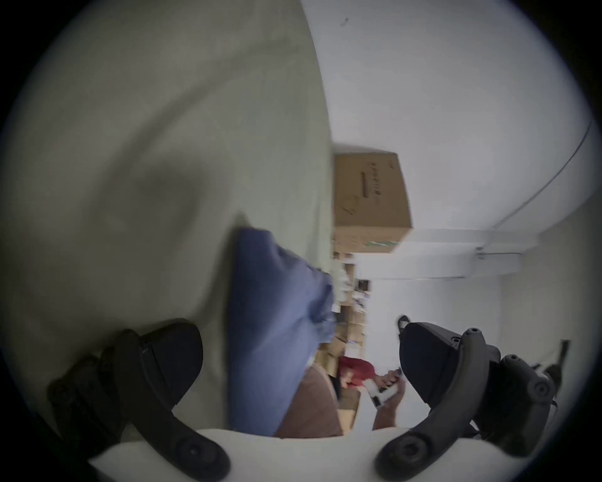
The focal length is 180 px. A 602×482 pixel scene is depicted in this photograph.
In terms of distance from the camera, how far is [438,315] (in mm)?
2984

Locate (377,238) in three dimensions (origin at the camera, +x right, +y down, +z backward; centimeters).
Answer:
(50.2, -2.1, -111.1)

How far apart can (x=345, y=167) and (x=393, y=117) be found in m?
0.477

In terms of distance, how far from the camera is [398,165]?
3.538 feet

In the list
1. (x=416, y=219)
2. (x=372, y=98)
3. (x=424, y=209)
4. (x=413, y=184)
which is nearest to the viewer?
(x=372, y=98)

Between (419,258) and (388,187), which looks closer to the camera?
(388,187)

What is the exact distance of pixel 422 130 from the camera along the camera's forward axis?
83.0cm

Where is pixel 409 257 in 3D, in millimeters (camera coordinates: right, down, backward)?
(2399, 348, -3496)

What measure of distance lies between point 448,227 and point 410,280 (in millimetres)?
1723

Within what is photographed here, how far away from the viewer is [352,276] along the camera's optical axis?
2.034 meters

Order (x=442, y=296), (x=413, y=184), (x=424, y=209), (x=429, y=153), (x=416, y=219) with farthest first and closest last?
1. (x=442, y=296)
2. (x=416, y=219)
3. (x=424, y=209)
4. (x=413, y=184)
5. (x=429, y=153)

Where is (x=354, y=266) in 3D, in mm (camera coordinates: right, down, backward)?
(633, 295, -2054)

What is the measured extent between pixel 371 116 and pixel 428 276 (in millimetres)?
3777

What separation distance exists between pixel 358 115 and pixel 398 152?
0.450 m

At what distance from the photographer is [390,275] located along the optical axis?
3447 millimetres

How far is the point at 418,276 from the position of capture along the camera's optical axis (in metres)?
3.336

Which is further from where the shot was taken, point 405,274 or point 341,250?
point 405,274

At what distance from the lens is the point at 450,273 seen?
322.9 centimetres

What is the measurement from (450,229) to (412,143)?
188.3 cm

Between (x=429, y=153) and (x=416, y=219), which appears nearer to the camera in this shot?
(x=429, y=153)

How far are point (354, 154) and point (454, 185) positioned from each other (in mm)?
1044

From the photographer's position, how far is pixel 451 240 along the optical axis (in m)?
2.354

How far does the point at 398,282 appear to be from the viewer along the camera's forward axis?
3.386 meters
